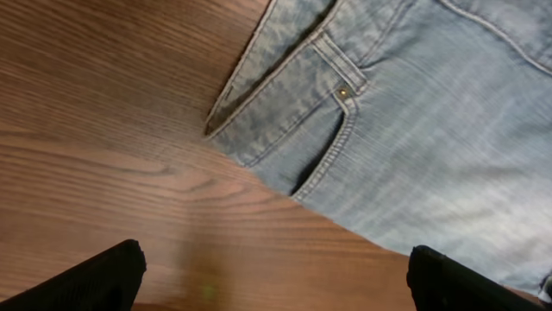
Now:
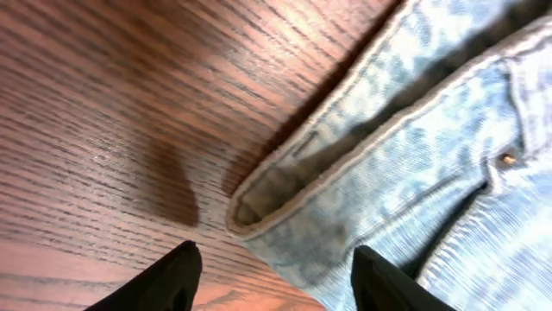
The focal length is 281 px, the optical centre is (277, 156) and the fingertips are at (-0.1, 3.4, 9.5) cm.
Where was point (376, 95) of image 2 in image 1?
[256, 67]
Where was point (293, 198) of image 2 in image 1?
[226, 120]
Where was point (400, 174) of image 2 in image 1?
[280, 106]
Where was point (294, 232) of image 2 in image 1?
[228, 135]
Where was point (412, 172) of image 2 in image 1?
[287, 105]
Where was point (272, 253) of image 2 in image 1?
[221, 146]
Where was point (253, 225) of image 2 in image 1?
[210, 133]
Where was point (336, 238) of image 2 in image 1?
[255, 141]
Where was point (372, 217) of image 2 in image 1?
[275, 131]
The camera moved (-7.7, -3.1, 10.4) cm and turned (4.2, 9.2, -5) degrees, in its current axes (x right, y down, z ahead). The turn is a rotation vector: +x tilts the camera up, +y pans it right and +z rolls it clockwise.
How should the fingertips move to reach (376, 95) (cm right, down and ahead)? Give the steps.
Same point in image 1: (256, 67)
Lens distortion: small
With the camera's turn undone = (256, 67) rotated by (-4.2, -9.2, 5) degrees = (218, 84)
Shift in x = 218 − 376 = -158 px
Pixels from centre = 218 − 277 = -59 px
Depth = (focal length × move right − pixels from centre × move ahead) ÷ shift = (281 × (-7.7) − (-59) × 10.4) ÷ (-158) = (-2163.7 − (-613.6)) ÷ (-158) = -1550.1 ÷ (-158) = 9.8 cm
Right of the camera = (x − centre x) × depth ÷ focal length = (376 − 277) × 9.8 ÷ 281 = 3.5 cm
Down from the camera = (y − centre y) × depth ÷ focal length = (95 − 156) × 9.8 ÷ 281 = -2.1 cm
Offset = (right, down, depth) − fingertips = (3.5, -2.1, 9.8) − (-0.1, 3.4, 9.5) = (3.6, -5.5, 0.3) cm
Would the fingertips close on that exact spot? no
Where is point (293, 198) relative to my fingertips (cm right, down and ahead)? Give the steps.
Same point in image 1: (226, 120)
Lens distortion: small
With the camera's turn undone = (226, 120) rotated by (-4.2, -9.2, 5) degrees = (181, 133)
Shift in x = 181 − 293 = -112 px
Pixels from centre = 181 − 277 = -96 px
Depth = (focal length × move right − pixels from centre × move ahead) ÷ shift = (281 × (-7.7) − (-96) × 10.4) ÷ (-112) = (-2163.7 − (-998.4)) ÷ (-112) = -1165.3 ÷ (-112) = 10.4 cm
Right of the camera = (x − centre x) × depth ÷ focal length = (293 − 277) × 10.4 ÷ 281 = 0.6 cm
Down from the camera = (y − centre y) × depth ÷ focal length = (198 − 156) × 10.4 ÷ 281 = 1.6 cm
Offset = (right, down, depth) − fingertips = (0.6, 1.6, 10.4) − (-0.1, 3.4, 9.5) = (0.7, -1.8, 0.9) cm
Would the fingertips close on that exact spot? no
